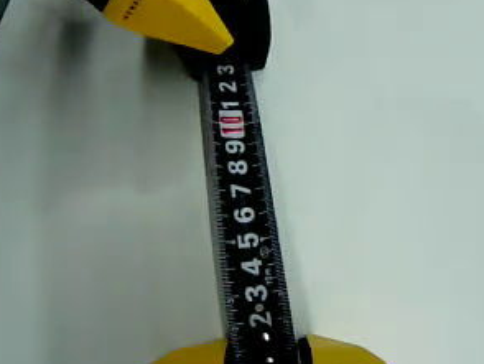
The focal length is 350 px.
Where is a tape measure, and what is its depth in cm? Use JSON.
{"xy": [252, 282], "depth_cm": 11.9}
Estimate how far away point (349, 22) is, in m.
0.175
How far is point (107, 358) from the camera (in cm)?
12.3
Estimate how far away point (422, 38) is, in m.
0.171
